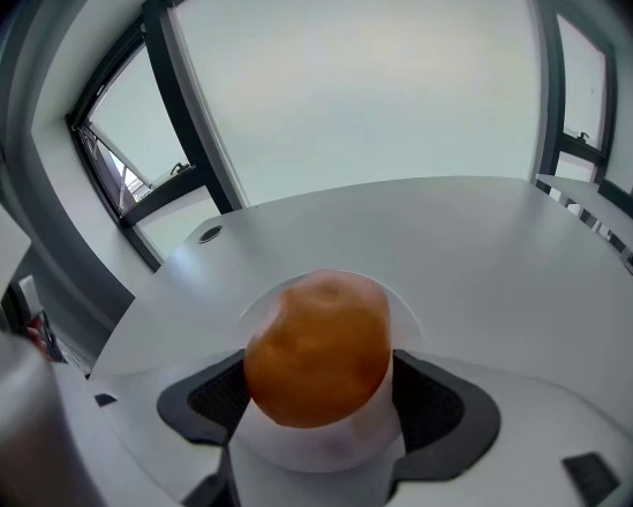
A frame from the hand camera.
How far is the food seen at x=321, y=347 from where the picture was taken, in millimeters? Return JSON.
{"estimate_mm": 59}
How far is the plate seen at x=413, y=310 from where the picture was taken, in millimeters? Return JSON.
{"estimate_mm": 129}
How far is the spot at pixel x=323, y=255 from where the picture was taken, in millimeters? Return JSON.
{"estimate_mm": 212}
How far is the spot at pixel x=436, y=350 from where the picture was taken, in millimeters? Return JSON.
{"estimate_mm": 101}
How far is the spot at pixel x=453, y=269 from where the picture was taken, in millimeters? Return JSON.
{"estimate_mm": 150}
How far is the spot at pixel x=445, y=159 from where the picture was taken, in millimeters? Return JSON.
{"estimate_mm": 618}
